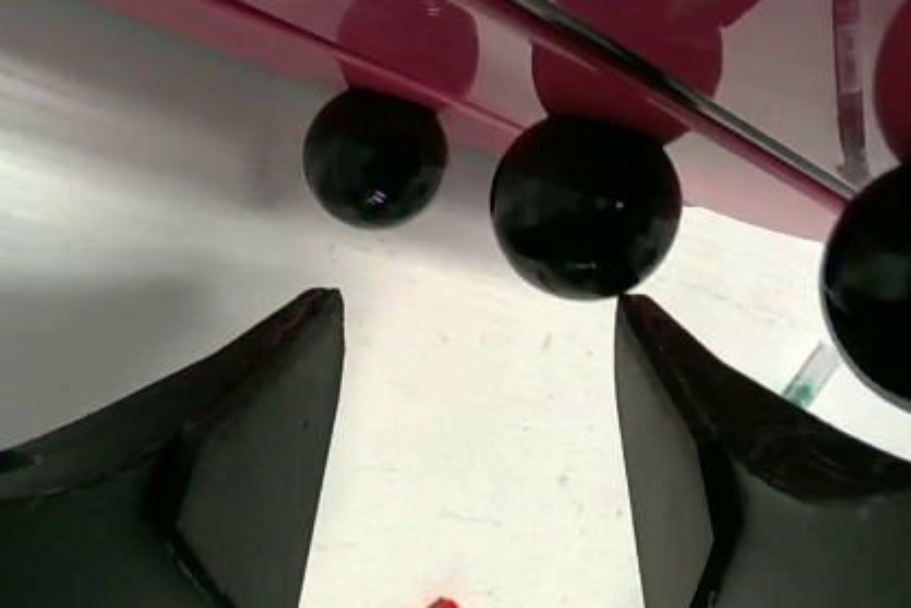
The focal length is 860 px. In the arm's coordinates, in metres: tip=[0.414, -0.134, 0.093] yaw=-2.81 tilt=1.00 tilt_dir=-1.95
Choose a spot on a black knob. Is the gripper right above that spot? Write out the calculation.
Black knob: at (582, 208)
Where the gripper would land: (254, 242)
Error right in the picture ~ 0.000 m
Error up in the picture ~ 0.021 m
Picture right, in the arm's axes = (cos(yaw), sin(yaw)) = (cos(-2.81), sin(-2.81)) = (-0.946, -0.326)
Picture up, in the arm's axes = (-sin(yaw), cos(yaw)) = (0.326, -0.946)
Move = error right * picture right + error up * picture up = 0.000 * (-0.946, -0.326) + 0.021 * (0.326, -0.946) = (0.007, -0.020) m
Target = tip + move = (0.414, -0.134) + (0.007, -0.020) = (0.421, -0.154) m
Distance to move = sqrt(0.007**2 + (-0.020)**2) = 0.021 m
Lined up (within 0.02 m)? 0.021 >= 0.02, so no
